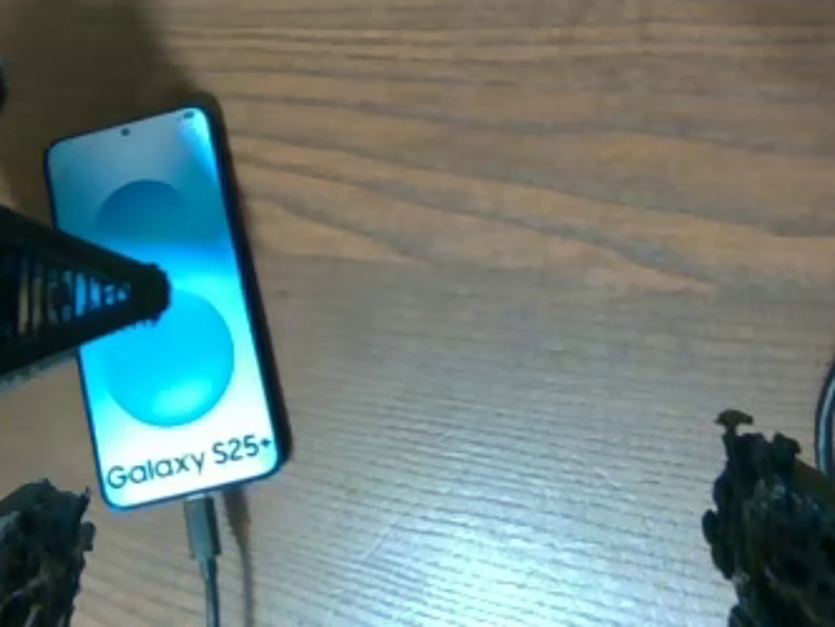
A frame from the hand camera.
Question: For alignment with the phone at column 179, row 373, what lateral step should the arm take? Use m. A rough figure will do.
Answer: Something like 0.08m to the left.

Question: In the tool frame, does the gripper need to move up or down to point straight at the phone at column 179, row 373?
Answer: It's down in the gripper's frame.

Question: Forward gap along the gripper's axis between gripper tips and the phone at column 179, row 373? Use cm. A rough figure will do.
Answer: 21cm along the approach axis.

